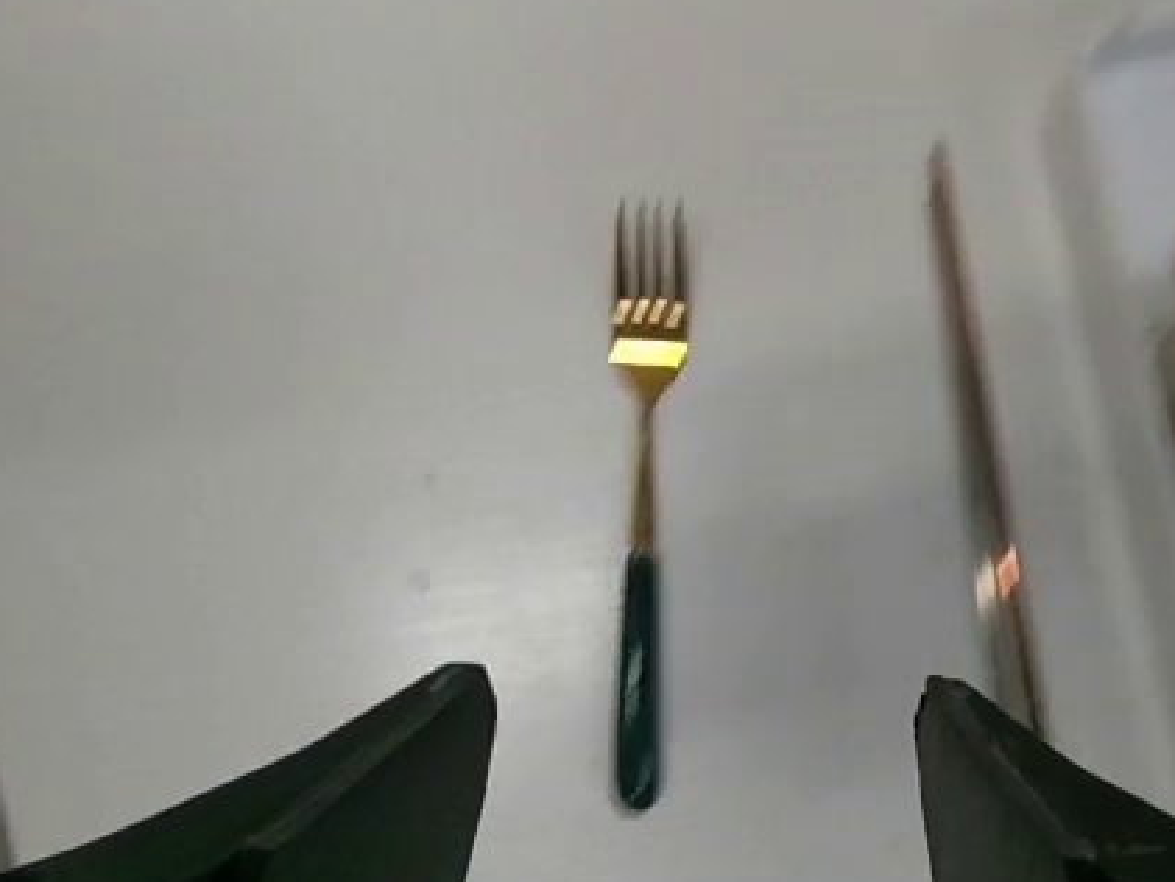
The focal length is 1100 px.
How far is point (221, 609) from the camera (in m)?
0.357
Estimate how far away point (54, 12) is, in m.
0.348
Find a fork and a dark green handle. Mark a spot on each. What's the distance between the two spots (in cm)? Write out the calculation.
Fork: at (651, 311), depth ≈ 35.0 cm
Dark green handle: at (640, 668), depth ≈ 35.2 cm
Difference in the image plane ≈ 11.4 cm
Depth difference = 35.2 − 35.0 = 0.2 cm
Straight-line distance = √(difference in the image plane² + depth difference²) = √(11.4² + 0.2²) = 11.4 cm
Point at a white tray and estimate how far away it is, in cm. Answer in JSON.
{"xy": [1087, 132], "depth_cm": 34.6}
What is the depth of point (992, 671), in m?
0.356
